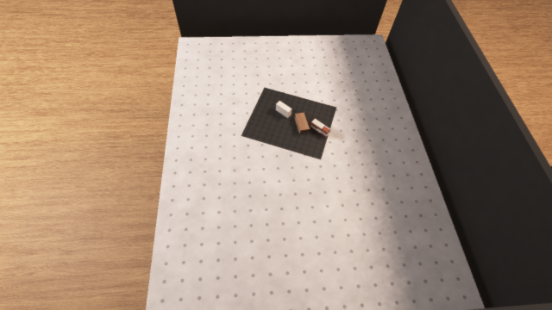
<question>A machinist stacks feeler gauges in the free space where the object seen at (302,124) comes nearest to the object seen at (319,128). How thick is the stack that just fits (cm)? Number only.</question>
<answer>1.3</answer>
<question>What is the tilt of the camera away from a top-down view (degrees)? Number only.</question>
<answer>32</answer>
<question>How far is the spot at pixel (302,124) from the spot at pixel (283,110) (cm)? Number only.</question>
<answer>8.6</answer>
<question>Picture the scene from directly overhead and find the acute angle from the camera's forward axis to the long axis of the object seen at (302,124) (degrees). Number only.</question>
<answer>16</answer>
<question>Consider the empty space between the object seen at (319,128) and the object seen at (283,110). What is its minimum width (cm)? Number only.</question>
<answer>8.3</answer>
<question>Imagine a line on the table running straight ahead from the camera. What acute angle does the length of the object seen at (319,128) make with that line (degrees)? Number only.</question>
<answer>53</answer>
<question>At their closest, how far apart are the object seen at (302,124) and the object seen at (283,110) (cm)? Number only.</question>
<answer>1.6</answer>
